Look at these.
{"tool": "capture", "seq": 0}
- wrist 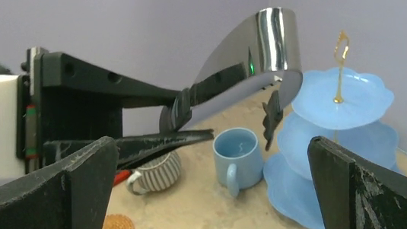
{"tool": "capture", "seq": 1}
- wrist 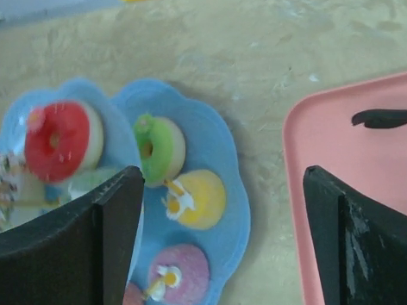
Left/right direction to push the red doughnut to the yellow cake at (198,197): right.
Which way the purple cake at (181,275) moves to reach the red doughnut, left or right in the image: left.
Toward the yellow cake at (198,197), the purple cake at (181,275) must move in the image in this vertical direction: up.
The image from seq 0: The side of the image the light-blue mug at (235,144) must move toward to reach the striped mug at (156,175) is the left.
